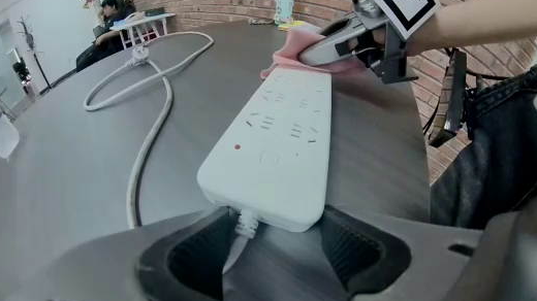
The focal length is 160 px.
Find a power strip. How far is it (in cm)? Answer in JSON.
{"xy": [275, 143], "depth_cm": 11.7}
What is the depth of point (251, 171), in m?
0.10
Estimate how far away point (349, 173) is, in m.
0.14
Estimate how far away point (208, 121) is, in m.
0.17
